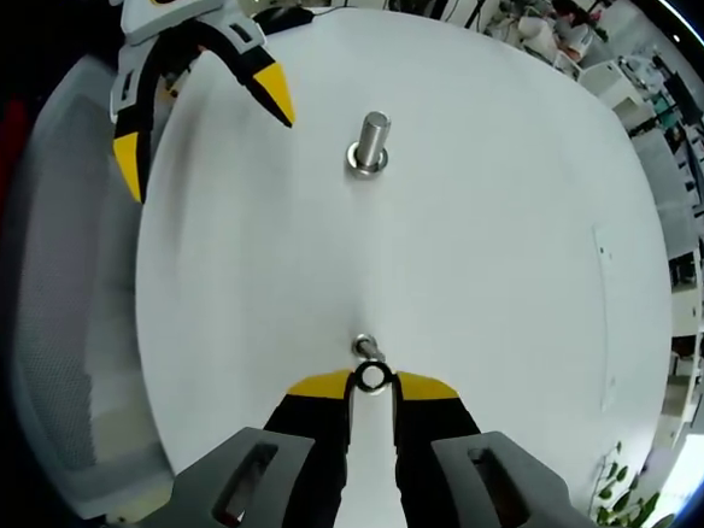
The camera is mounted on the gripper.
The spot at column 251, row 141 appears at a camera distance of 22.0cm.
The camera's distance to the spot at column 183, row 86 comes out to 23.0cm.
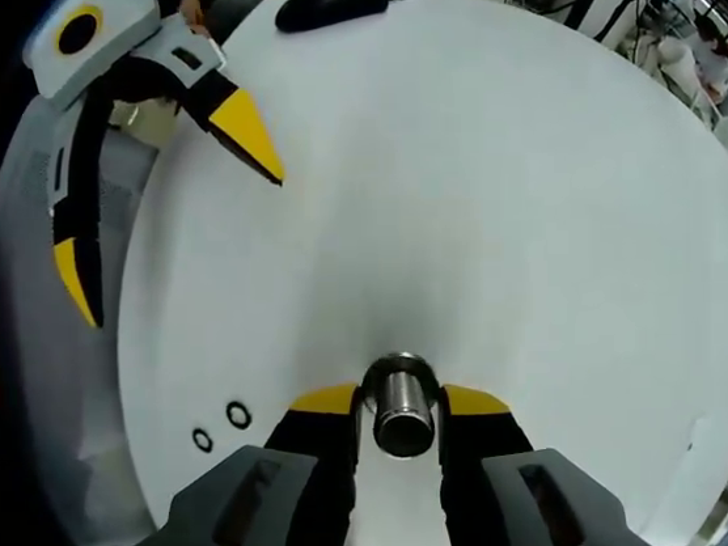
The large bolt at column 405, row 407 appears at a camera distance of 8.1cm.
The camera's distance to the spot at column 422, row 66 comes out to 16.9cm.
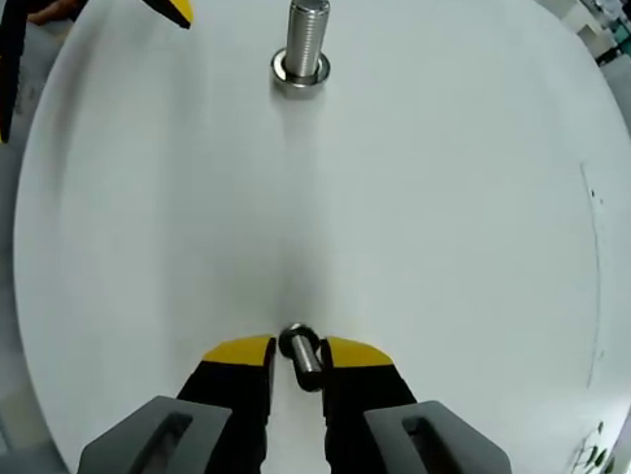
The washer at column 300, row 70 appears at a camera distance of 13.8cm.
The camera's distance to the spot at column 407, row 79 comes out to 17.5cm.
